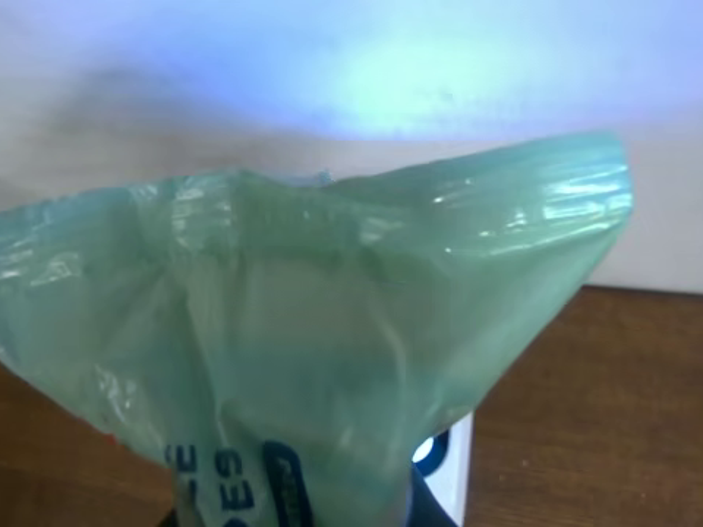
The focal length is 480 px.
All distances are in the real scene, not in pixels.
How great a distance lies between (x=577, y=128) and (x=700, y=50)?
0.041 m

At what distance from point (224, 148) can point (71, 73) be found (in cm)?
7.3

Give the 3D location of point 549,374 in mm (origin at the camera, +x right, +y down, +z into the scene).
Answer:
(102, 57, 256)

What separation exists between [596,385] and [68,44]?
0.290m

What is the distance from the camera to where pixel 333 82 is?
181 millimetres

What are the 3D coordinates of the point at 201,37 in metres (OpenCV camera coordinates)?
(-0.056, -0.084, 0.171)

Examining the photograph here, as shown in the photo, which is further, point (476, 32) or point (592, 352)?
point (592, 352)

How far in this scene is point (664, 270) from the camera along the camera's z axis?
0.260 m

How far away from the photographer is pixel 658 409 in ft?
0.799

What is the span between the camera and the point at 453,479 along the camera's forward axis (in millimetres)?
180

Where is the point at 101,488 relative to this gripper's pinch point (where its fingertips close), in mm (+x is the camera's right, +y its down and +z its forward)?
(-130, 91, 157)

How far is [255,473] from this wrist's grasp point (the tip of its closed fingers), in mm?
28

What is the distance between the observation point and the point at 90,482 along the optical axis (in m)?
0.253

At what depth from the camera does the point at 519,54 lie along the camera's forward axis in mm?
162

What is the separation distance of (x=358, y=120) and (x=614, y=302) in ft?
0.580

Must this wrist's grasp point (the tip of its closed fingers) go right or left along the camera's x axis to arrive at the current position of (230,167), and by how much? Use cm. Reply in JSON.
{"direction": "left", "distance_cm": 5.2}

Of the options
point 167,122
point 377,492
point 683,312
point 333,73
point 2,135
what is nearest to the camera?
point 377,492

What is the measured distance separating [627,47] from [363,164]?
0.105 metres

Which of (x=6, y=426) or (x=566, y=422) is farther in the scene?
(x=6, y=426)

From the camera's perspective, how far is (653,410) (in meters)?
0.243

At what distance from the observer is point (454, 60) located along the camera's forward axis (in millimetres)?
167

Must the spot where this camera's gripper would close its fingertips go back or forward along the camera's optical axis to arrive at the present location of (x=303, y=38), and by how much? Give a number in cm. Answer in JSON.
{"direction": "forward", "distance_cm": 7.2}

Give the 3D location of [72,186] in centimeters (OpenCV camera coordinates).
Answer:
(-17.0, -4.7, 27.3)

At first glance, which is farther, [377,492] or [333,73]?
[333,73]

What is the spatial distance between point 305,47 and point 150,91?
76 millimetres

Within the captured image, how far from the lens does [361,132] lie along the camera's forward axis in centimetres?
20.3

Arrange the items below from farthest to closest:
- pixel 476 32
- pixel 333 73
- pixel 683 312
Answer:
pixel 683 312 → pixel 333 73 → pixel 476 32
